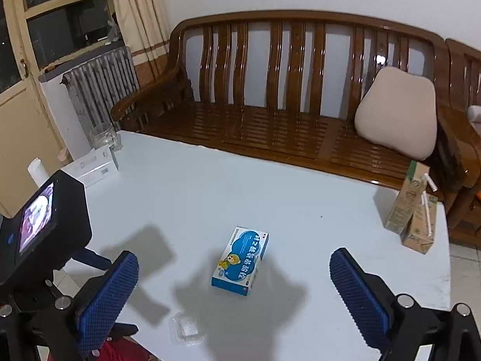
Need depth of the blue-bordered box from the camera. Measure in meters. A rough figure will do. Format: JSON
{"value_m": 0.36}

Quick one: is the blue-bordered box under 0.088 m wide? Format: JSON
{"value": true}

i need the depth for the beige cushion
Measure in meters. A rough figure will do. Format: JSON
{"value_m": 0.83}

